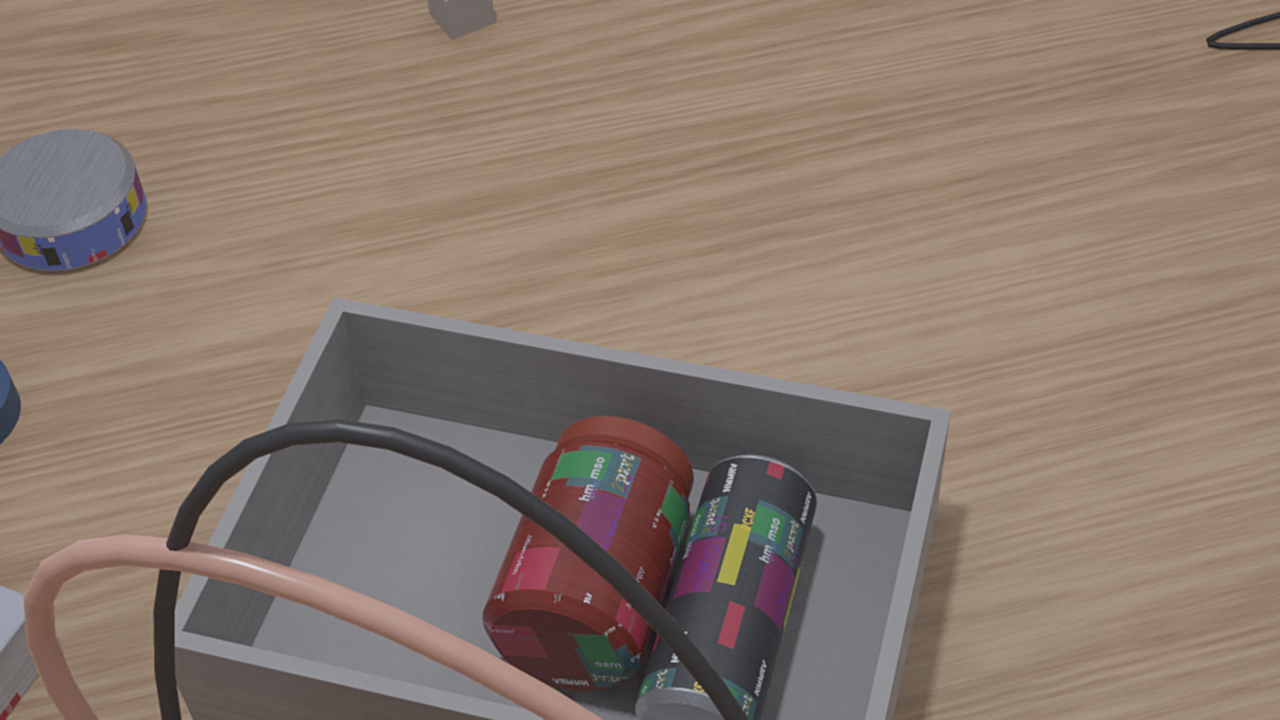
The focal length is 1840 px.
depth margin pixel column 331, row 477 over the jar at pixel column 559, row 591:
13.7 cm
the can at pixel column 68, row 199 distance from viewpoint:
100.0 cm
less depth (pixel column 707, row 654 vs pixel column 284, row 340):
pixel column 707, row 654
farther of pixel column 925, row 165 and pixel column 323, row 433:
pixel column 925, row 165
Euclidean the can at pixel column 68, row 199–pixel column 284, row 340:
14.7 cm
